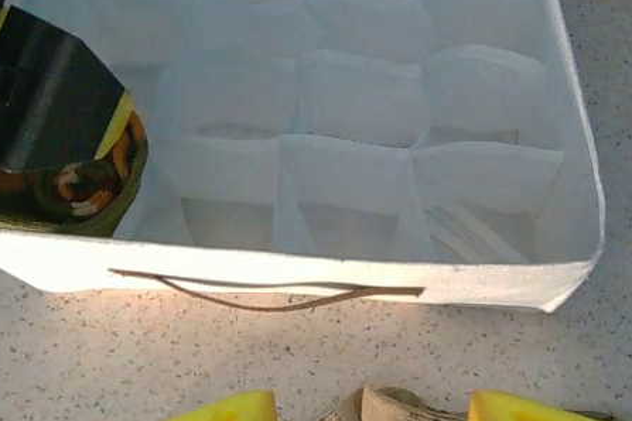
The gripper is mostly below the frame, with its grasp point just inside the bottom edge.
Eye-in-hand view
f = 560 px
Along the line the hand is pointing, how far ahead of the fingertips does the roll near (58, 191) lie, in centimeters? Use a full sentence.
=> Only counting the approach direction, the roll near (58, 191) is forward of the fingertip plane by 19.1 centimetres.
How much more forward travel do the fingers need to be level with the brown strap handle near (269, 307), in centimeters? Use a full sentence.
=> The forward offset of the brown strap handle near (269, 307) from the gripper's fingertips along the tool axis is 21.7 centimetres.
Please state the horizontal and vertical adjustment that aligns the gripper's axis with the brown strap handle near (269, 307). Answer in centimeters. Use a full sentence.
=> Aligning the claw with the brown strap handle near (269, 307) in the tool frame takes 6.2 centimetres to the left and 13.4 centimetres down.
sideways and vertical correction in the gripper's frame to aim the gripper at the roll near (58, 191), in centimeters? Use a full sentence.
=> In the tool frame, pointing the fingers straight at the roll near (58, 191) calls for a shift of 16.0 centimetres to the left and 4.3 centimetres down.
